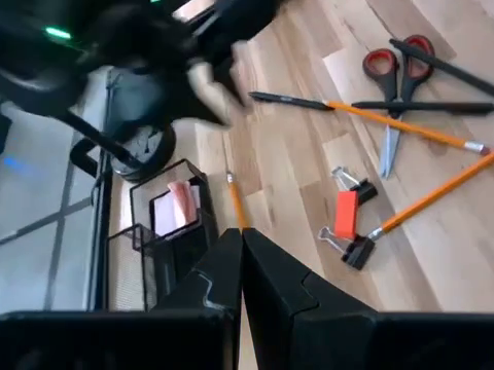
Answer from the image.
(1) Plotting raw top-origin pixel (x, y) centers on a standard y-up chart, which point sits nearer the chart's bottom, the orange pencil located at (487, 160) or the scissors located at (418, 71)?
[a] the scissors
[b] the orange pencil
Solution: a
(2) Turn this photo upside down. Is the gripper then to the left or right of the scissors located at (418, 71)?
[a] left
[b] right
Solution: b
